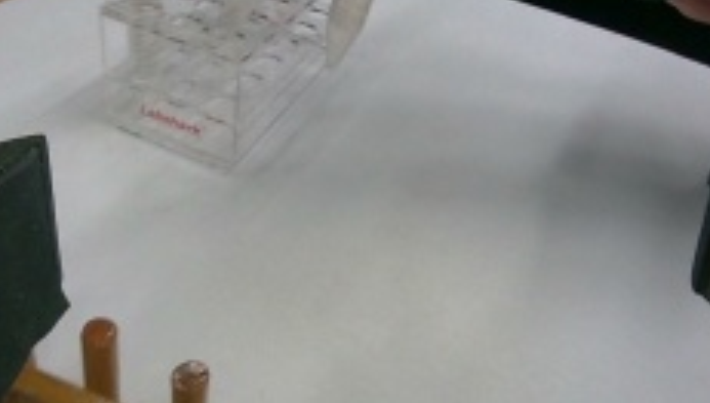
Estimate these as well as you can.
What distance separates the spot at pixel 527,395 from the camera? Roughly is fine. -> It's roughly 28 cm from the lens.
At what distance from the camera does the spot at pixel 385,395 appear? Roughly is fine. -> 27 cm, roughly.
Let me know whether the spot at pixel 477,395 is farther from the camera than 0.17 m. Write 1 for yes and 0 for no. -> 1
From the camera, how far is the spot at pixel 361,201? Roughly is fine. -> Its depth is about 35 cm.
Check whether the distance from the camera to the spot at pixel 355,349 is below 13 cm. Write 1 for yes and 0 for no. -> 0
